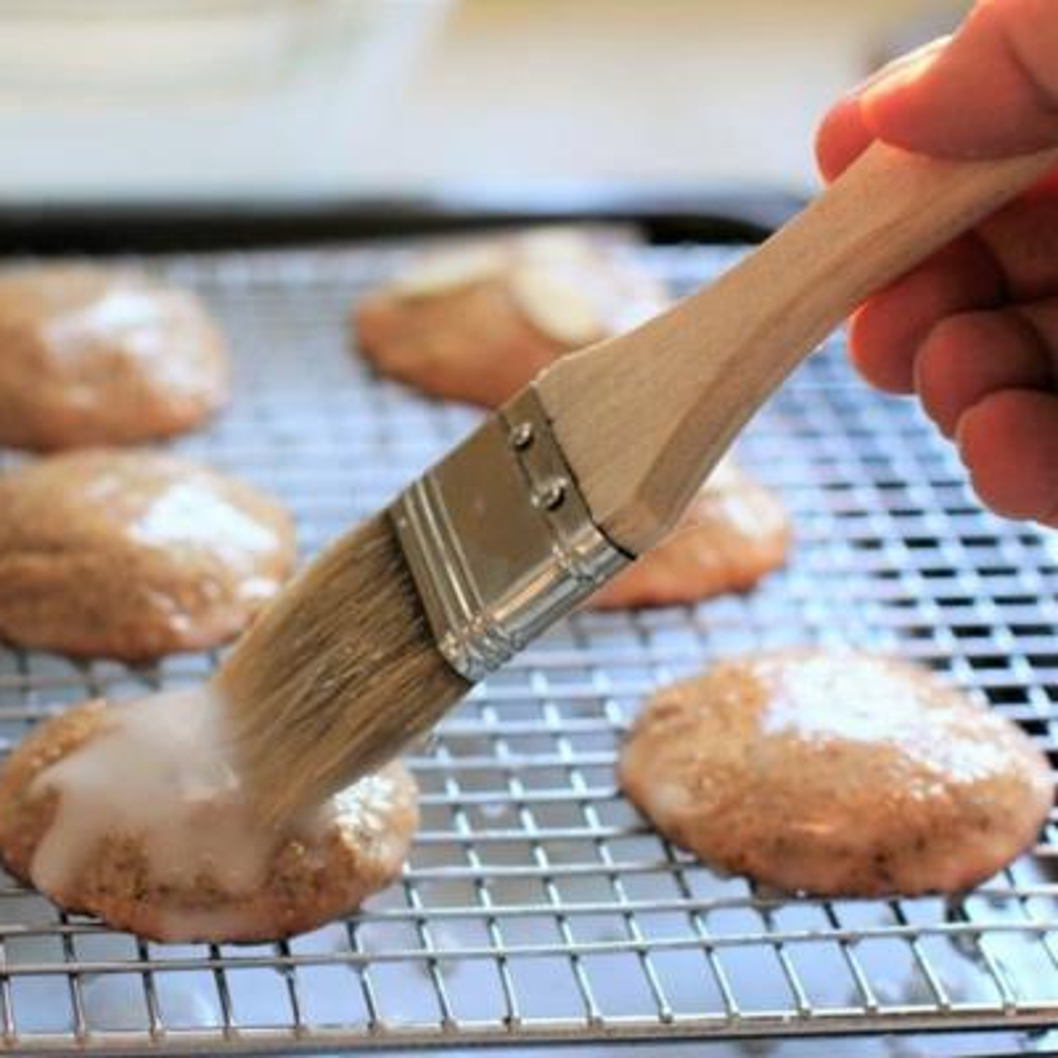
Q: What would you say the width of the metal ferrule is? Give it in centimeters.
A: 4.0
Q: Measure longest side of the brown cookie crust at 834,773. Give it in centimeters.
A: 6.6
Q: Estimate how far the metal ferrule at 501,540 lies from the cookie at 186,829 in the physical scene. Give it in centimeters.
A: 6.9
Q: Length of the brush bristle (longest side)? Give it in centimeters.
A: 4.2
